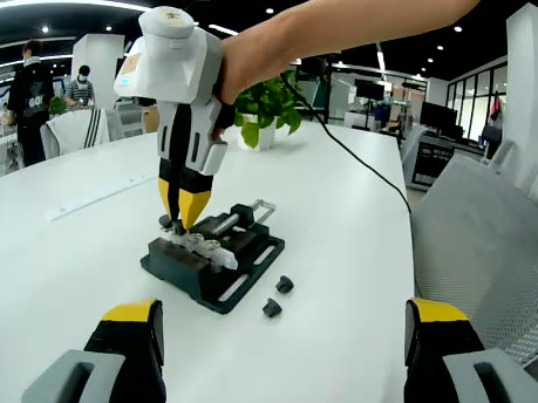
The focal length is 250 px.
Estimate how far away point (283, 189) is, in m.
0.555
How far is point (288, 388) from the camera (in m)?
0.156
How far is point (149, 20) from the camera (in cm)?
13.6
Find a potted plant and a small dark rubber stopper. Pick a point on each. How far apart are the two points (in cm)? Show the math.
Potted plant: at (264, 106), depth ≈ 79.9 cm
Small dark rubber stopper: at (272, 308), depth ≈ 22.8 cm
Offset in the image plane ≈ 41.9 cm
Depth offset = 79.9 - 22.8 = 57.1 cm
Straight-line distance = √(offset in the image plane² + depth offset²) = √(41.9² + 57.1²) = 70.8 cm
